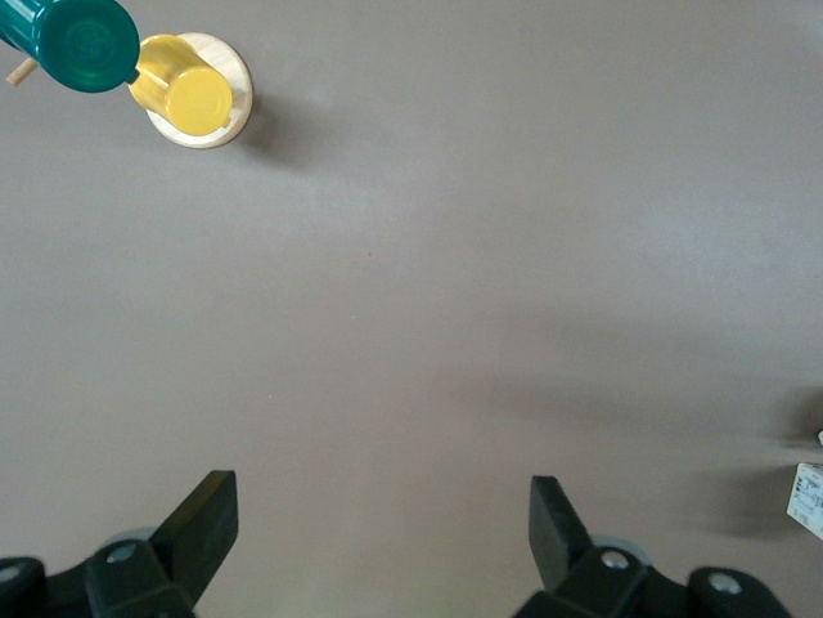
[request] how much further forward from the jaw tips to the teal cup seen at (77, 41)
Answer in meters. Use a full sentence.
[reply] Along the gripper's pointing direction, the teal cup seen at (77, 41) lies ahead of the fingertips by 0.185 meters.
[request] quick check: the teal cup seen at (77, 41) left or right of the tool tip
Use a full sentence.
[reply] For alignment with the teal cup seen at (77, 41), the direction of travel is left.
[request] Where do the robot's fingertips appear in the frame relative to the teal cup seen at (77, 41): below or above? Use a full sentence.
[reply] The robot's fingertips appear below the teal cup seen at (77, 41) in the frame.
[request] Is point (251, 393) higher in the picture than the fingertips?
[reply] Yes.
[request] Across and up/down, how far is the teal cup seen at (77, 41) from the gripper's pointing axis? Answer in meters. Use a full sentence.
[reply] The in-plane displacement from the gripper axis to the teal cup seen at (77, 41) amounts to 0.215 meters to the left and 0.228 meters up.
